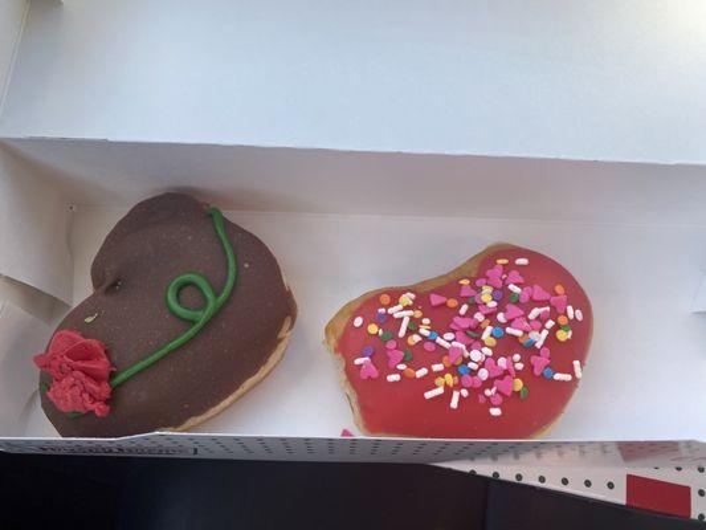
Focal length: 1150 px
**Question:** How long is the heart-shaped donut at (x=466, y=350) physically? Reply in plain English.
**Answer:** The span of the heart-shaped donut at (x=466, y=350) along its longest direction is 9.6 cm.

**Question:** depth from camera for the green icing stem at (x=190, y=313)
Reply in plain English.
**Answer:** Judging by eye, the green icing stem at (x=190, y=313) is 42.4 cm from the camera.

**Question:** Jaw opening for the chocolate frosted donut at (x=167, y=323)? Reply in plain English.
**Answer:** To grasp the chocolate frosted donut at (x=167, y=323), the gripper must open about 10.3 cm.

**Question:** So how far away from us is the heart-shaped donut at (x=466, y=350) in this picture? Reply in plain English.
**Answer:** Measured from the camera, the heart-shaped donut at (x=466, y=350) is 43.3 cm away.

